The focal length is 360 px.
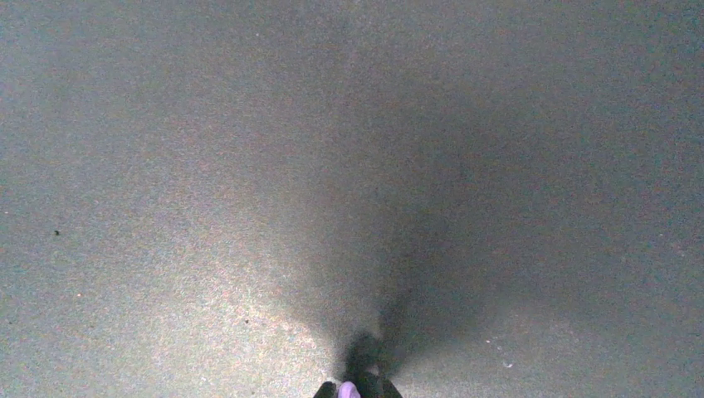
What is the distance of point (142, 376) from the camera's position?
4.94 inches

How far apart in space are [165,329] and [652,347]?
0.506 feet

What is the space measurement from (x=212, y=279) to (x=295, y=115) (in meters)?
0.06

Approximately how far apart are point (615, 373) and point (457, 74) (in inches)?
4.03

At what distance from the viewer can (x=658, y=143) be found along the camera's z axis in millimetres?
98

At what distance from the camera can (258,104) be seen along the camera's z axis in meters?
0.11

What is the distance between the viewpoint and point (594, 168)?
101 mm

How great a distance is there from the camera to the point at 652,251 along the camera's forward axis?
10.2 centimetres

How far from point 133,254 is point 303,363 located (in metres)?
0.07

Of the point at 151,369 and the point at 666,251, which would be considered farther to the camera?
the point at 151,369

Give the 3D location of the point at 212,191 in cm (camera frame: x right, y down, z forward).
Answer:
(-4.2, -0.3, 11.3)

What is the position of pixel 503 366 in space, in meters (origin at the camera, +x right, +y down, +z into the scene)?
(0.049, 0.052, 0.112)

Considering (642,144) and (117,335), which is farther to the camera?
(117,335)

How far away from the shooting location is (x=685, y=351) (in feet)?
0.35

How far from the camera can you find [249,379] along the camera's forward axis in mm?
121

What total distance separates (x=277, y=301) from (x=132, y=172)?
0.06 metres

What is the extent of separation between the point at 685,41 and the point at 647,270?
0.06 meters

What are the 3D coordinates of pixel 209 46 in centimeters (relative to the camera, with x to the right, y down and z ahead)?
(-4.1, -4.6, 10.6)

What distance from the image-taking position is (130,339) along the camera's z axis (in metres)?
0.12

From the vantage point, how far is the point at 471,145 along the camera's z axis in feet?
0.34
